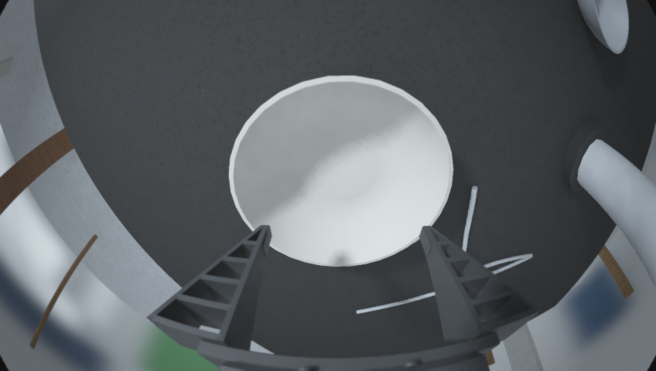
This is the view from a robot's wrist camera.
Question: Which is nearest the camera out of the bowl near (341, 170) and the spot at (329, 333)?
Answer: bowl near (341, 170)

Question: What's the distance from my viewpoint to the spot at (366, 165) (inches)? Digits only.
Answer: 6.9

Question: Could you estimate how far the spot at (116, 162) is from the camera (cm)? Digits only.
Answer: 17.7

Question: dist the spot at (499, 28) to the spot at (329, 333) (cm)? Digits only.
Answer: 51.2

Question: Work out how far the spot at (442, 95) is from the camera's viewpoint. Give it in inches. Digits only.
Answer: 5.7

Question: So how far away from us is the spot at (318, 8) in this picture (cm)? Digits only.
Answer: 11.5

